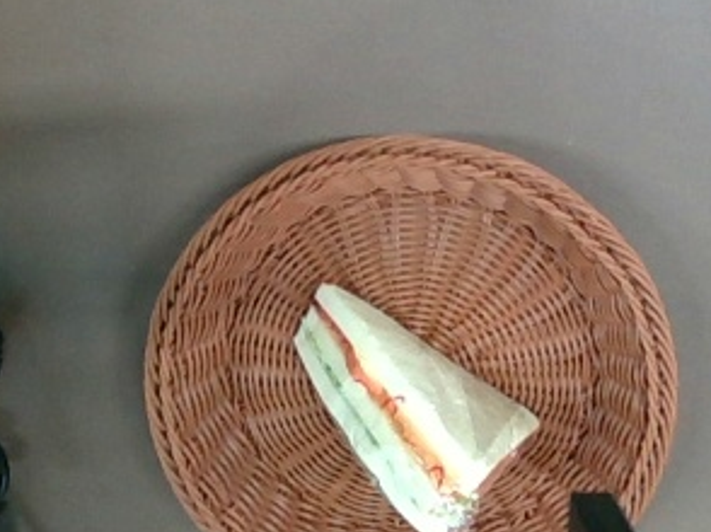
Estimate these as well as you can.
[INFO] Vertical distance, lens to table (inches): 21.0
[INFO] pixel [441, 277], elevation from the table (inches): 0.6
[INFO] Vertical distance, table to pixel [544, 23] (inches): 0.0
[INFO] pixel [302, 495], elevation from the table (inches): 0.7
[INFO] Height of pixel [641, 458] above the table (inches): 2.2
